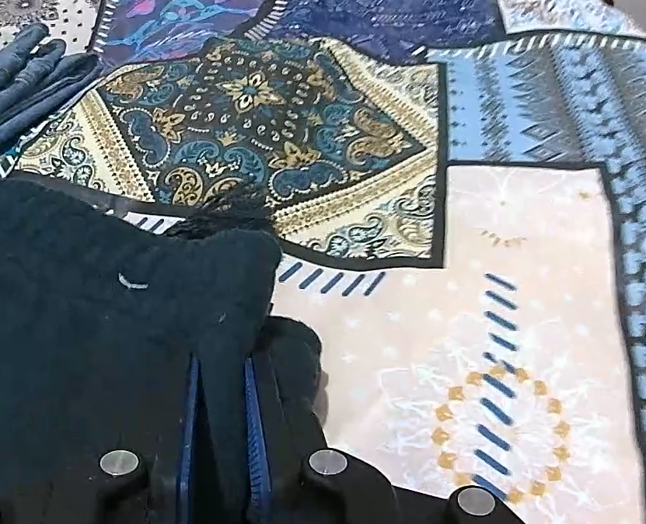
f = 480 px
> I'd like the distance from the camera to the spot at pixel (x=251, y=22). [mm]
The camera is 374 millimetres from the spot at pixel (x=251, y=22).
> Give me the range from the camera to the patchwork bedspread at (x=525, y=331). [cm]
I'd say 18.6 centimetres.
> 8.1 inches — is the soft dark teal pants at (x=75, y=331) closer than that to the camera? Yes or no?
Yes.
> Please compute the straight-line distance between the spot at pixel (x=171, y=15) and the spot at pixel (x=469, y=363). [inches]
About 16.4 inches, straight-line.
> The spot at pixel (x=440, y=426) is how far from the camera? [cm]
About 16.3 centimetres.
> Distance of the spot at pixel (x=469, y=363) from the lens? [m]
0.179 metres.
